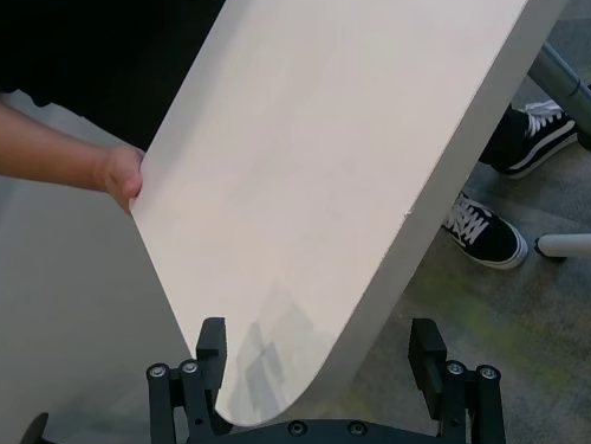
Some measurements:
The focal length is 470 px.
Seen from the camera, pixel 103,84 lies at a depth of 61.0 centimeters.
Seen from the camera, pixel 117,328 lies at a depth of 140.6 centimeters.
Seen from the camera, pixel 424,175 lies at a depth of 15.0 centimeters.
Seen from the camera, pixel 95,437 lies at a depth of 148.7 centimeters.
Seen from the camera, pixel 322,178 lies at a depth of 19.7 centimeters.
Seen from the camera, pixel 103,333 lies at a depth of 139.2 centimeters.
